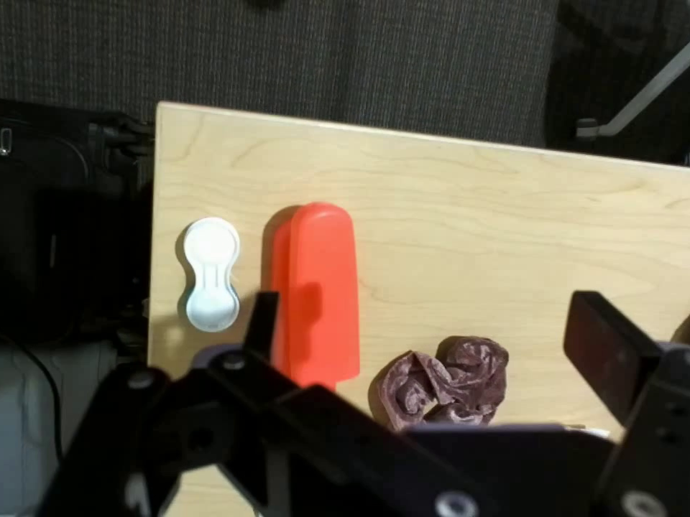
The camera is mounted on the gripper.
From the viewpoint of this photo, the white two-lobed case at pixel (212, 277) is 296 mm away.
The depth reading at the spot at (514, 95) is 1170 mm.
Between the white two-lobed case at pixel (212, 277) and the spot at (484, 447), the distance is 228 mm.
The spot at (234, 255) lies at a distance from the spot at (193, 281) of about 32 mm.
